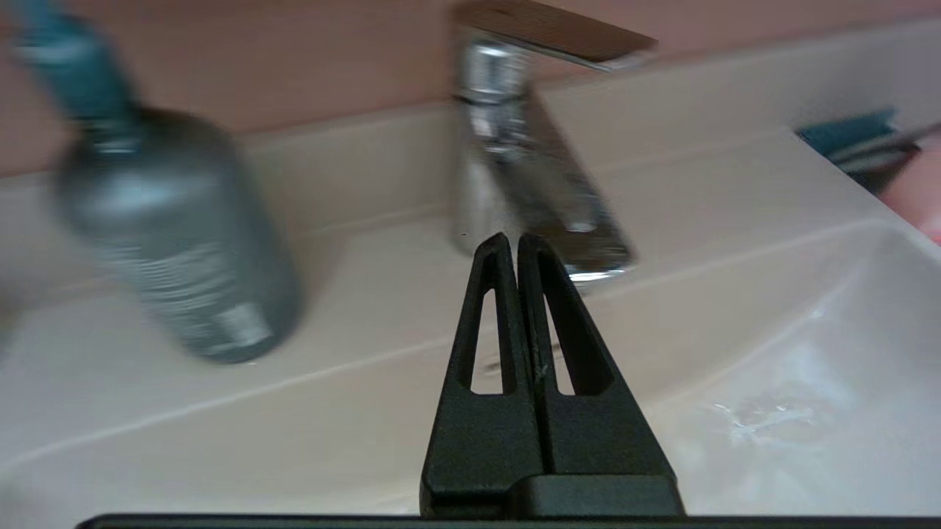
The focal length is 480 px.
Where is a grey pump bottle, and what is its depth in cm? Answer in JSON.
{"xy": [176, 235], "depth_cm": 21.5}
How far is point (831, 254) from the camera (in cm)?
36.0
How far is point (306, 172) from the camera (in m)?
0.327
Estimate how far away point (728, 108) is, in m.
0.387
